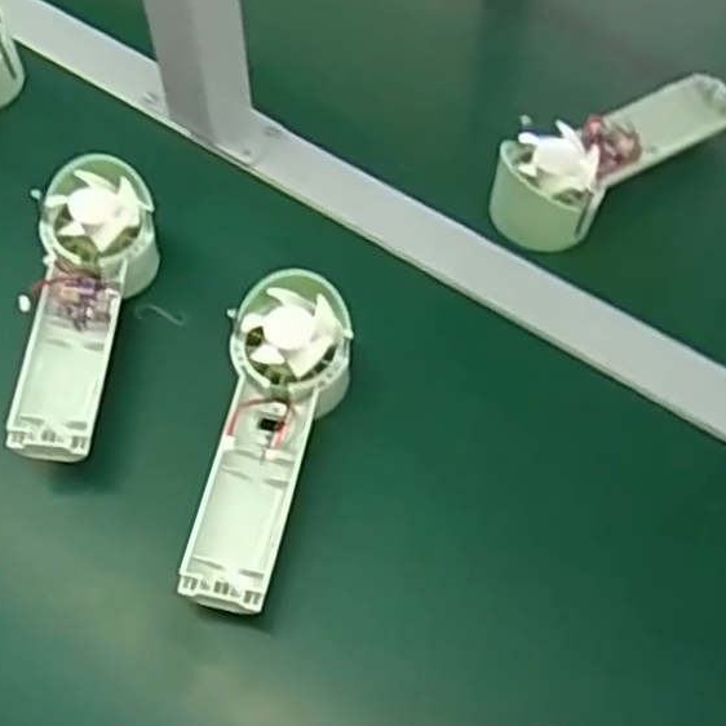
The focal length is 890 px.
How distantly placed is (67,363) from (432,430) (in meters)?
0.333

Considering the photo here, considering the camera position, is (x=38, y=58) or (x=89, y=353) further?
(x=38, y=58)

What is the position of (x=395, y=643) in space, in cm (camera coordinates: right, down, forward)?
(2.7, 23.6, 71.9)

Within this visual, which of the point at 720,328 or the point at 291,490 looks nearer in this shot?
the point at 291,490

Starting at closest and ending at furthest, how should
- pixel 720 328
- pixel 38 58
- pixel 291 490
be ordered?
pixel 291 490 → pixel 38 58 → pixel 720 328

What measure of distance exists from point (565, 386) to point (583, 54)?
0.414 meters

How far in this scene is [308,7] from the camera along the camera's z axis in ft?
7.071

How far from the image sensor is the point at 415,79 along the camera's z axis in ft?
7.148

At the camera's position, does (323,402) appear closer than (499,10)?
Yes

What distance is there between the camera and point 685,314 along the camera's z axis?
93.0 cm

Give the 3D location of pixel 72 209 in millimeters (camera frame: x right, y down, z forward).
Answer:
(-160, -83, 495)

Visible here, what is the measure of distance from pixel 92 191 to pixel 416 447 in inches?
13.25

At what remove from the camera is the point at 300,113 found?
235.9 cm

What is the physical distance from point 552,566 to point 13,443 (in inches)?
16.82

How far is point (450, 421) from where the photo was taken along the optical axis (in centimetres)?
71.5

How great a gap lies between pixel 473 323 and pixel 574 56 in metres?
0.383

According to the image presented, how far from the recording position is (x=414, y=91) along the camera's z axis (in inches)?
87.17

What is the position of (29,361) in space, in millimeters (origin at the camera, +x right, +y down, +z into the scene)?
(-175, 0, 460)

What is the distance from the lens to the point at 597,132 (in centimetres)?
56.9

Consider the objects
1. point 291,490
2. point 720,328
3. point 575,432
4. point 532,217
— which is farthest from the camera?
point 720,328

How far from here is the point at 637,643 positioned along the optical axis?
645mm

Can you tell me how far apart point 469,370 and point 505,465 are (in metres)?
0.081

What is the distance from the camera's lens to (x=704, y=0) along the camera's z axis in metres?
0.825
